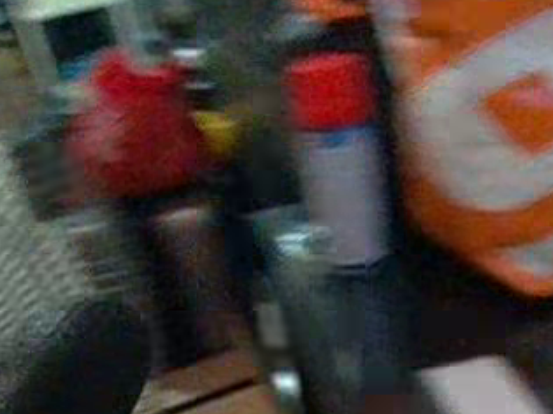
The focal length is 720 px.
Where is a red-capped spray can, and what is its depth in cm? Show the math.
Location: (357, 225)
Opposite edges: (299, 168), (382, 155)
Apparent span = √((382 - 299)² + (168 - 155)²) = 84 px
Actual span ≈ 7.8 cm
Distance = focal length × actual span / apparent span = 720 × 7.8 / 84 = 66.9 cm
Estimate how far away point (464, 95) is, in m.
0.535
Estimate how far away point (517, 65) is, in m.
0.512
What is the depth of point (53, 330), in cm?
8.2
